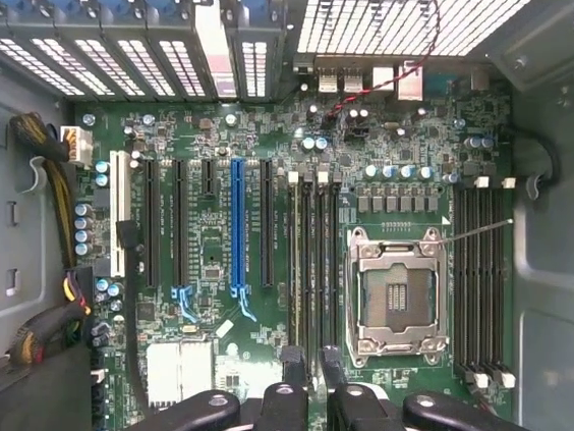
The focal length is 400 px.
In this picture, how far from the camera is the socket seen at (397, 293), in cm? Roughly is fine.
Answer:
Estimated at 29 cm.
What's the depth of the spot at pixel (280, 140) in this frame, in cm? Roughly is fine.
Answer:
About 29 cm from the camera.
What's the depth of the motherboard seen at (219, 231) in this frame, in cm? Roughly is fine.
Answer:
Estimated at 29 cm.
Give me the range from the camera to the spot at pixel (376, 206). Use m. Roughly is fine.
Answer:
I'd say 0.29 m.
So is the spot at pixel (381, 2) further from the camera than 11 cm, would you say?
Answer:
Yes.
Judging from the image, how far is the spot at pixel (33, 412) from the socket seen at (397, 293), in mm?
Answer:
About 232 mm.
